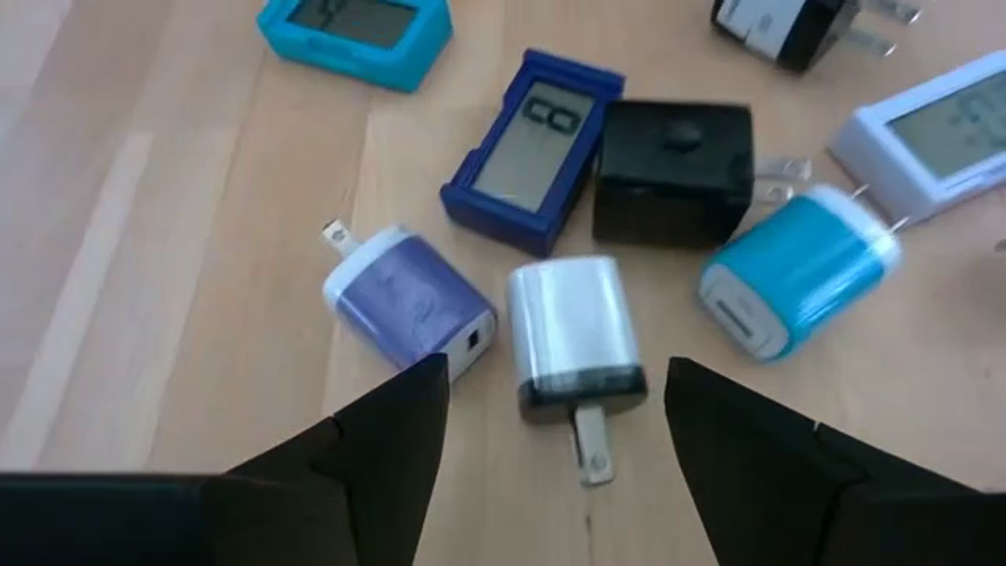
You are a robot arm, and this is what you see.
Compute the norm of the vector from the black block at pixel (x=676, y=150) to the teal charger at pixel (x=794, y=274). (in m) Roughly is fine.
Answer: Approximately 0.04 meters.
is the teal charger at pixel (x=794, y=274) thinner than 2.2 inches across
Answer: Yes.
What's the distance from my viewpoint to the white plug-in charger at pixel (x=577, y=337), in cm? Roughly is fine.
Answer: Approximately 11 centimeters.
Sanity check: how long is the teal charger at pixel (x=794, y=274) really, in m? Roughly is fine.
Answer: Approximately 0.04 meters.
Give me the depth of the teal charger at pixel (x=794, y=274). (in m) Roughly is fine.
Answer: Approximately 0.12 meters.
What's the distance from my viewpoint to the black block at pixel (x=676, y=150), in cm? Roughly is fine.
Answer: Approximately 13 centimeters.
